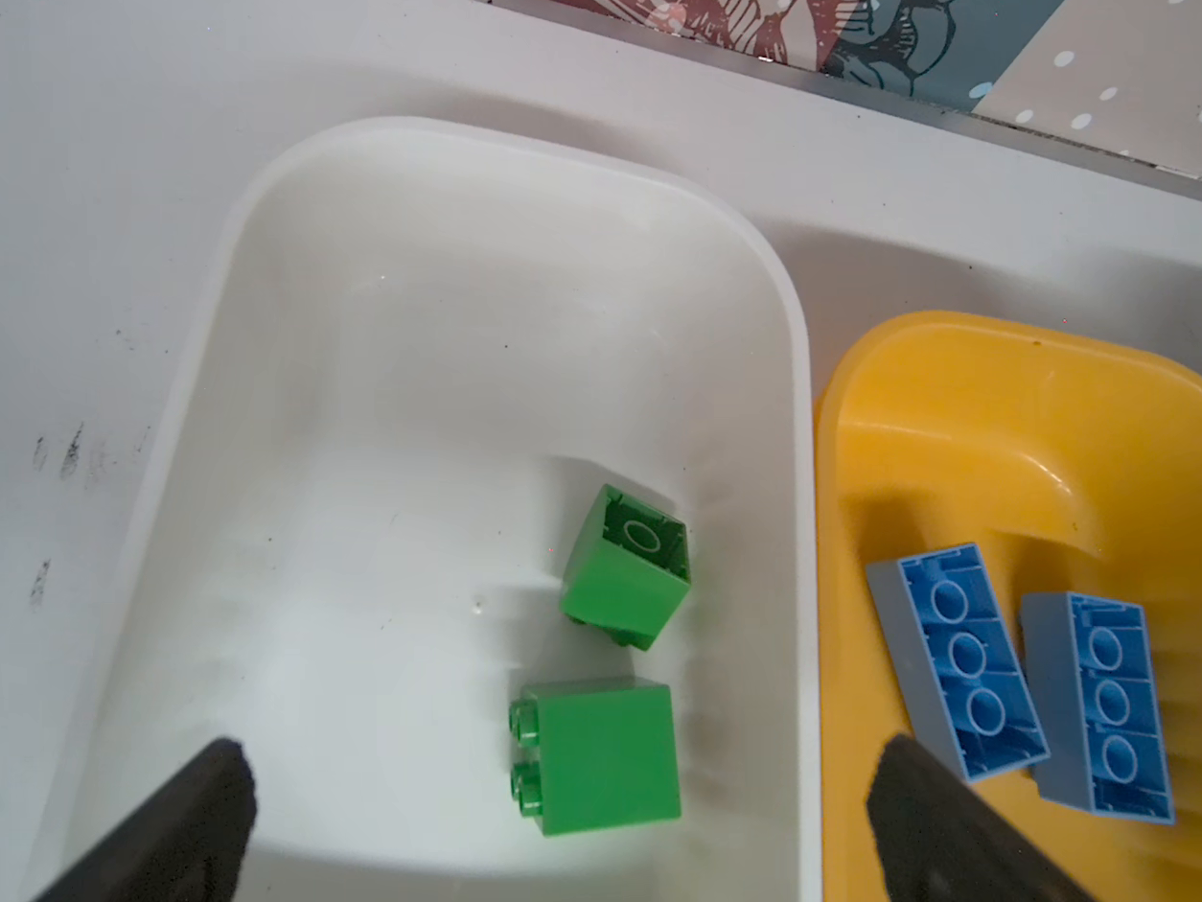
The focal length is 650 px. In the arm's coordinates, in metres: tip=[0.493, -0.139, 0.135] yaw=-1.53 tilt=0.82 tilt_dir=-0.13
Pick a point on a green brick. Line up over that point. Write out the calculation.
Green brick: pixel (595, 732)
Going straight down, the gripper lands at: (482, 705)
Error right in the image ≈ 0.029 m
Error up in the image ≈ -0.005 m
Image right, in the arm's axes = (cos(yaw), sin(yaw)) = (cos(-1.53), sin(-1.53)) = (0.041, -0.999)
Image up, in the arm's axes = (-sin(yaw), cos(yaw)) = (0.999, 0.041)
Move = error right × image right + error up × image up = 0.029 × (0.041, -0.999) + (-0.005) × (0.999, 0.041) = (-0.004, -0.029) m
Target = tip + move = (0.493, -0.139) + (-0.004, -0.029) = (0.489, -0.168) m
Length of the move = √((-0.004)² + (-0.029)²) = 0.029 m
Already lined up (within 0.02 m)? 0.029 ≥ 0.02, so no
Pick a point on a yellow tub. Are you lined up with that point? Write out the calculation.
Yellow tub: pixel (1024, 441)
Going straight down, the gripper lands at: (482, 705)
Error right in the image ≈ 0.206 m
Error up in the image ≈ 0.084 m
Image right, in the arm's axes = (cos(yaw), sin(yaw)) = (cos(-1.53), sin(-1.53)) = (0.041, -0.999)
Image up, in the arm's axes = (-sin(yaw), cos(yaw)) = (0.999, 0.041)
Move = error right × image right + error up × image up = 0.206 × (0.041, -0.999) + 0.084 × (0.999, 0.041) = (0.092, -0.202) m
Target = tip + move = (0.493, -0.139) + (0.092, -0.202) = (0.585, -0.341) m
Length of the move = √(0.092² + (-0.202)²) = 0.222 m
Lined up (within 0.02 m)? 0.222 ≥ 0.02, so no
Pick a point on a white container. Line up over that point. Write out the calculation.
White container: pixel (499, 325)
Going straight down, the gripper lands at: (482, 705)
Error right in the image ≈ 0.003 m
Error up in the image ≈ 0.120 m
Image right, in the arm's axes = (cos(yaw), sin(yaw)) = (cos(-1.53), sin(-1.53)) = (0.041, -0.999)
Image up, in the arm's axes = (-sin(yaw), cos(yaw)) = (0.999, 0.041)
Move = error right × image right + error up × image up = 0.003 × (0.041, -0.999) + 0.120 × (0.999, 0.041) = (0.120, 0.002) m
Target = tip + move = (0.493, -0.139) + (0.120, 0.002) = (0.613, -0.137) m
Length of the move = √(0.120² + 0.002²) = 0.120 m
Already lined up (within 0.02 m)? 0.120 ≥ 0.02, so no
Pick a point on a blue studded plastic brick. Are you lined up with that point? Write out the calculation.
Blue studded plastic brick: pixel (973, 716)
Going straight down, the gripper lands at: (482, 705)
Error right in the image ≈ 0.161 m
Error up in the image ≈ -0.007 m
Image right, in the arm's axes = (cos(yaw), sin(yaw)) = (cos(-1.53), sin(-1.53)) = (0.041, -0.999)
Image up, in the arm's axes = (-sin(yaw), cos(yaw)) = (0.999, 0.041)
Move = error right × image right + error up × image up = 0.161 × (0.041, -0.999) + (-0.007) × (0.999, 0.041) = (0.000, -0.161) m
Target = tip + move = (0.493, -0.139) + (0.000, -0.161) = (0.493, -0.300) m
Length of the move = √(0.000² + (-0.161)²) = 0.161 m
Lined up (within 0.02 m)? 0.161 ≥ 0.02, so no
